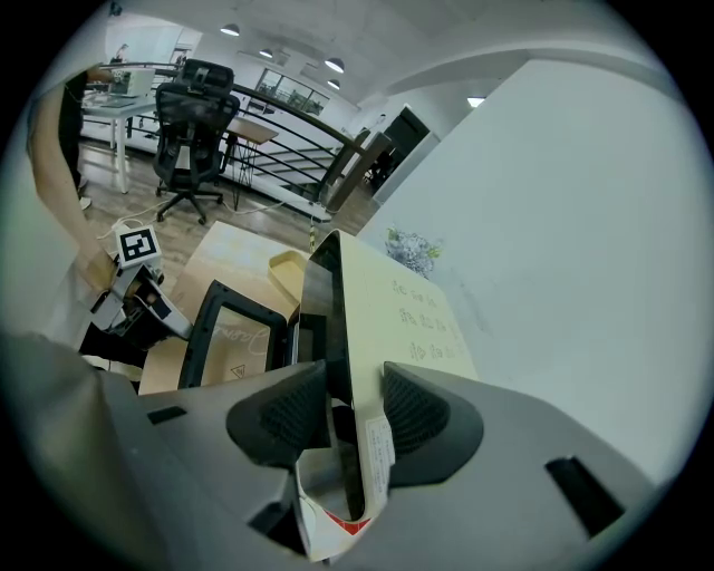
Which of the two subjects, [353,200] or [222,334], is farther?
[353,200]

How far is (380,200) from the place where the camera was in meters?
4.327

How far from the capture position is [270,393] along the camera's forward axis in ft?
0.210

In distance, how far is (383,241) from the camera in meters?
0.780

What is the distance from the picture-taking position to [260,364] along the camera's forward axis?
0.282 metres

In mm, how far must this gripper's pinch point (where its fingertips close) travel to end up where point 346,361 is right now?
8

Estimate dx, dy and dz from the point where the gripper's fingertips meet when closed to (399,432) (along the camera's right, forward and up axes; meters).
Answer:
(0.033, -0.025, -0.040)

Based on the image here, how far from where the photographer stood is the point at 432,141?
123.77 inches

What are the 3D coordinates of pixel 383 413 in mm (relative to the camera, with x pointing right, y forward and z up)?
(19, 105, -97)

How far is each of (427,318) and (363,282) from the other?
0.095 m

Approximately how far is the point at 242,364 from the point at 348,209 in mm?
3051

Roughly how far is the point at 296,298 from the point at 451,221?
20.49 inches

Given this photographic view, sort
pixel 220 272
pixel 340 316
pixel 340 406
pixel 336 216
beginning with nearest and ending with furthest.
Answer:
pixel 340 406 → pixel 340 316 → pixel 220 272 → pixel 336 216

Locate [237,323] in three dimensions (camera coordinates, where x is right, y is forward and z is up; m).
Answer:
(-0.245, 0.297, -0.089)

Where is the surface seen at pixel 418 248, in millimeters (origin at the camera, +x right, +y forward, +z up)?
(123, 321, 65)

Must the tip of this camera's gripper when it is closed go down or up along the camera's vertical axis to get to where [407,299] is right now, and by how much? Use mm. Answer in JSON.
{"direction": "up", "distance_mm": 32}

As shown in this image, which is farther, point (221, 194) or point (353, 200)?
point (353, 200)

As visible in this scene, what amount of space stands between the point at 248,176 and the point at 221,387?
2.353 m

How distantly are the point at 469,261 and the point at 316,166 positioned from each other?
2.111m

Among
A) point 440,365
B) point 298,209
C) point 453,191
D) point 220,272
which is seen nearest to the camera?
point 440,365

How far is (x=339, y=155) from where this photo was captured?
1.653 m

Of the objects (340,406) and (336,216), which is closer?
(340,406)

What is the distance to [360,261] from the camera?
6.75 inches

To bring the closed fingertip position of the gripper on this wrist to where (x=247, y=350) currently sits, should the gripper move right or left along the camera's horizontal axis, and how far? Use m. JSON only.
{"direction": "left", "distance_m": 0.207}

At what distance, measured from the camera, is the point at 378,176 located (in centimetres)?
413.2

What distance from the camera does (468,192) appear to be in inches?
18.15

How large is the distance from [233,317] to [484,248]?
623mm
